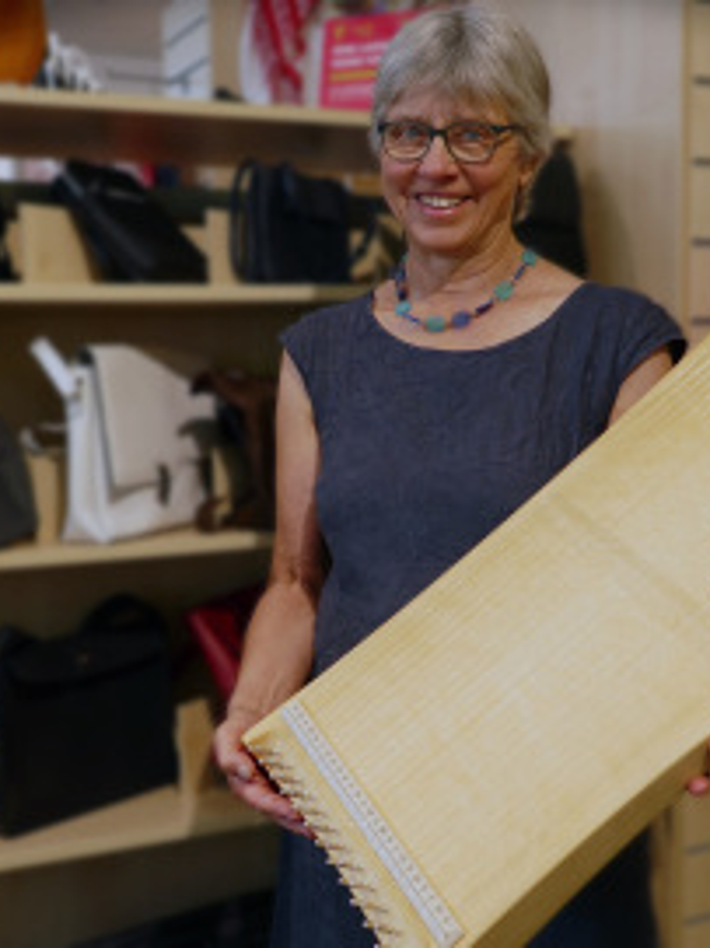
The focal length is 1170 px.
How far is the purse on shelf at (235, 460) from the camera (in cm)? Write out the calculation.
Opposite edges: (233, 369), (231, 527)
Real size ~ 30.5 cm
Size in the image = sqrt((233 - 231)**2 + (527 - 369)**2) = 158 px
Distance = focal length * real size / size in the image = 1170 * 30.5 / 158 = 225.9 cm
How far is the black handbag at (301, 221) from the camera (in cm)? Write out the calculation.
Opposite edges: (229, 223), (372, 223)
Real size ~ 27.8 cm
Size in the image = 372 - 229 = 143 px
Distance = focal length * real size / size in the image = 1170 * 27.8 / 143 = 227.5 cm
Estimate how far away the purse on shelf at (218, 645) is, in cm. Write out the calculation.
Opposite edges: (255, 586), (222, 705)
Real size ~ 24.2 cm
Size in the image = sqrt((255 - 222)**2 + (705 - 586)**2) = 123 px
Distance = focal length * real size / size in the image = 1170 * 24.2 / 123 = 230.2 cm
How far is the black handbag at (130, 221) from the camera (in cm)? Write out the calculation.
Opposite edges: (68, 160), (170, 282)
Real size ~ 29.5 cm
Size in the image = sqrt((170 - 68)**2 + (282 - 160)**2) = 159 px
Distance = focal length * real size / size in the image = 1170 * 29.5 / 159 = 217.1 cm
